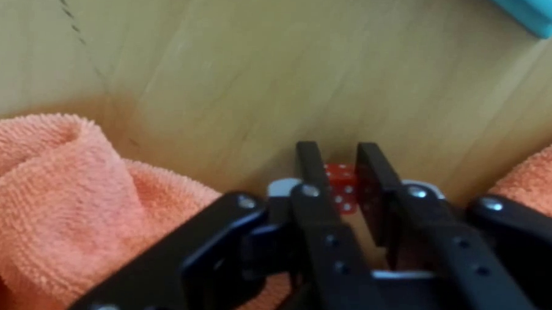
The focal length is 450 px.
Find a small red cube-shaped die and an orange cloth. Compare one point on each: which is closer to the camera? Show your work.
Small red cube-shaped die: at (340, 172), depth ≈ 16.9 cm
Orange cloth: at (14, 213), depth ≈ 13.4 cm
Compare the depths: 13.4 < 16.9
Closer: orange cloth
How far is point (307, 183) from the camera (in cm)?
13.4
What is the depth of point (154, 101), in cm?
16.4
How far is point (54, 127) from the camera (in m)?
0.154
